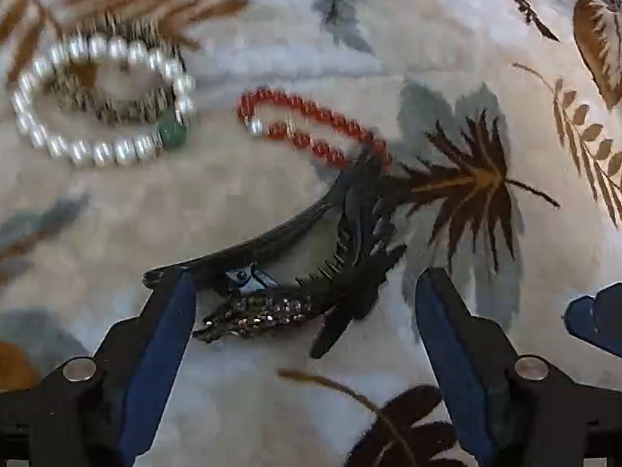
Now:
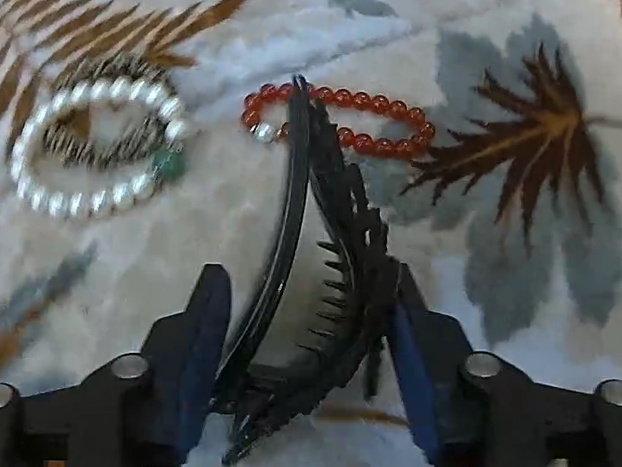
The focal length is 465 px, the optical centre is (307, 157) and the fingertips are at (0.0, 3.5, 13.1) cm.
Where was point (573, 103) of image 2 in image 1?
[500, 164]
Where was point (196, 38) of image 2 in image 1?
[204, 25]
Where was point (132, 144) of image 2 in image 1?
[142, 108]
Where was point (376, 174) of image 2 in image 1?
[342, 186]
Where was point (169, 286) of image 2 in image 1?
[157, 246]
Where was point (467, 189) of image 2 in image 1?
[409, 213]
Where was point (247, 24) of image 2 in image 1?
[249, 25]
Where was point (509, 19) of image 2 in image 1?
[462, 81]
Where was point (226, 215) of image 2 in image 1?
[216, 191]
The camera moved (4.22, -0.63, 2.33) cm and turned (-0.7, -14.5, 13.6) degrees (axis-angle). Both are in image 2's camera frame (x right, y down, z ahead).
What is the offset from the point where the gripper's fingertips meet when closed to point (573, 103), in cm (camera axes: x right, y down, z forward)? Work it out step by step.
In image 1: (500, 164)
Lens distortion: too large to triangulate
Estimated depth ~ 19.5 cm
Right of the camera ~ 12.7 cm
Down from the camera ~ -2.6 cm
From the fingertips = (right, down, depth) - fingertips = (12.7, -2.6, 19.5) - (0.0, 3.5, 13.1) = (12.7, -6.1, 6.4) cm
Is that point where the fingertips would close? no
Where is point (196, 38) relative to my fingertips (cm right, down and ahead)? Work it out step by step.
In image 1: (204, 25)
Lens distortion: small
Without the rotation = (204, 25) rotated by (0.7, 14.5, -13.6) degrees = (294, 37)
Shift in x = 294 - 196 = 98 px
Pixels from centre = 294 - 307 = -13 px
Depth = (focal length * move right - pixels from centre * move ahead) / shift = (465 * 4.22 - (-13) * 2.33) / 98 = (1962.3 - (-30.29)) / 98 = 1992.59 / 98 = 20.3 cm
Right of the camera ~ -5.1 cm
Down from the camera ~ -5.4 cm
From the fingertips = (right, down, depth) - fingertips = (-5.1, -5.4, 20.3) - (0.0, 3.5, 13.1) = (-5.1, -8.9, 7.2) cm
Is that point where the fingertips would close? no
